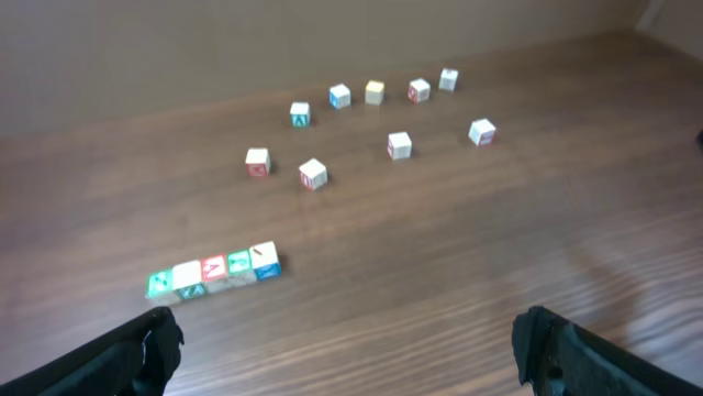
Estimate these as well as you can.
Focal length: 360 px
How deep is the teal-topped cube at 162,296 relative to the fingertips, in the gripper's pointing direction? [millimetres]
244 millimetres
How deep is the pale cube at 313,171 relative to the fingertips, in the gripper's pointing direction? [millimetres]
420 millimetres
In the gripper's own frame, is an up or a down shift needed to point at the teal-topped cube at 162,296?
down
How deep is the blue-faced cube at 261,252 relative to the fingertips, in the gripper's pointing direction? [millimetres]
291 millimetres
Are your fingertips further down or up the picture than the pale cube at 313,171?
down
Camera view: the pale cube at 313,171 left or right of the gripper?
left
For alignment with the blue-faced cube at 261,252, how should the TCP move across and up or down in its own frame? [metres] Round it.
left: 0.11 metres, down: 0.18 metres
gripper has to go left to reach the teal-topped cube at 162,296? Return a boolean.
true
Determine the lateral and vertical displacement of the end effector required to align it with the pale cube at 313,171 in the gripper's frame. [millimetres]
left: 57 millimetres, down: 122 millimetres
